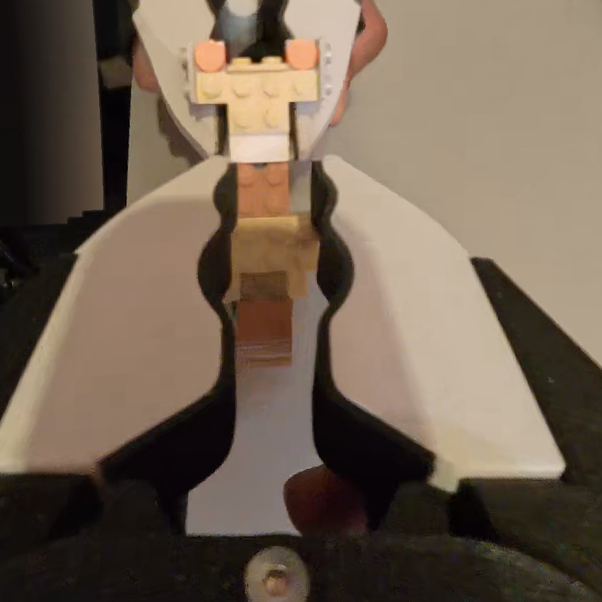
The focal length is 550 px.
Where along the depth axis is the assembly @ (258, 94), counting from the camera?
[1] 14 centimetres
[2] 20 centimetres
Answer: 1
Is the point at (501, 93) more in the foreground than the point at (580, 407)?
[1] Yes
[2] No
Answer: 2
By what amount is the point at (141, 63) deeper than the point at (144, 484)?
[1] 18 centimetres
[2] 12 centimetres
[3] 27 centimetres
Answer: 2
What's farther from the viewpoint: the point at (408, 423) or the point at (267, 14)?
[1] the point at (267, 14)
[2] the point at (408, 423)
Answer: 1
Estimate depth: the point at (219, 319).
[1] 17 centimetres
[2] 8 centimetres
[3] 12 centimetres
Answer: 2
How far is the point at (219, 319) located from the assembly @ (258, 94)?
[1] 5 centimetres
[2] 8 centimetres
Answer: 2
